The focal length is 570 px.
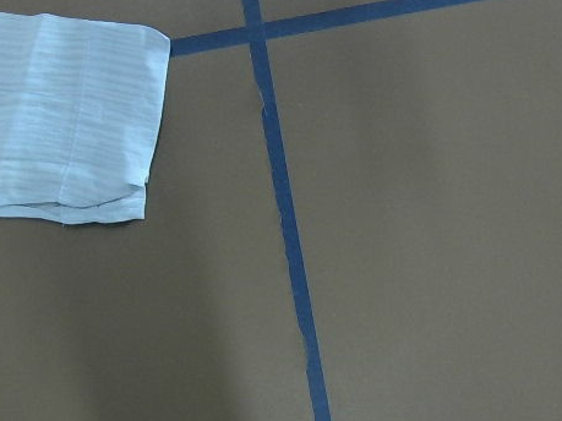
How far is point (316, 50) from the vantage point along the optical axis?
345 mm

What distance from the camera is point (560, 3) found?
13.38 inches

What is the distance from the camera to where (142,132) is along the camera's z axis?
34.4 cm

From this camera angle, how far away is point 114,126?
34.4cm

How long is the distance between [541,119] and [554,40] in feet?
0.15

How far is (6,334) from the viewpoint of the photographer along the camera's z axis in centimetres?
35.0

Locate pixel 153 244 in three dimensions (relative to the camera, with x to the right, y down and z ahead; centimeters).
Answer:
(-7.8, 2.1, 34.8)

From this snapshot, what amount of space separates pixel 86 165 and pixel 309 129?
0.444 feet

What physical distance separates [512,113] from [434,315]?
0.431 feet

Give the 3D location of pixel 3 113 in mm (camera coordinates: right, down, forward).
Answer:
(-167, -58, 347)

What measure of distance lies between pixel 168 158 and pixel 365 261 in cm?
13.5

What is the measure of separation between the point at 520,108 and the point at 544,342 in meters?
0.14

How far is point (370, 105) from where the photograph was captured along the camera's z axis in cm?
34.3

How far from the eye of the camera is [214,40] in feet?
1.14

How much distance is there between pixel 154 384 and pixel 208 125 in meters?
0.16

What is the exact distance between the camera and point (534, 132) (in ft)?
1.12

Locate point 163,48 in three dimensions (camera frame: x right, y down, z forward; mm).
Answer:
(-70, -97, 345)

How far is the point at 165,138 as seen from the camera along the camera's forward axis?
1.143ft
